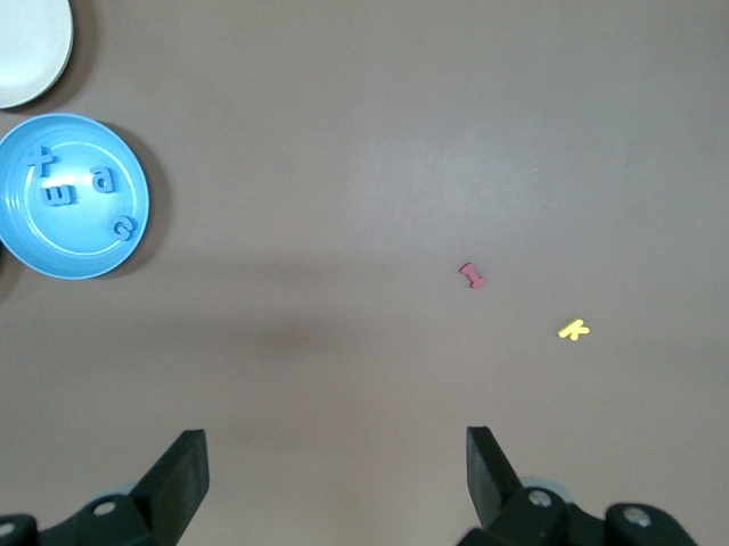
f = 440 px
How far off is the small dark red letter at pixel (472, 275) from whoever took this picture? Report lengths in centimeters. 55.3
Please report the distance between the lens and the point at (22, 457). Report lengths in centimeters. 60.8
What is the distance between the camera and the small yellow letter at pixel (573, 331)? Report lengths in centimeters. 56.1
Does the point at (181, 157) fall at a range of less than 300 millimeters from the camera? No
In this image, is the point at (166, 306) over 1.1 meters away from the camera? No
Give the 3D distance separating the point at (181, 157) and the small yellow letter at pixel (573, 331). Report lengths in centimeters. 53.8
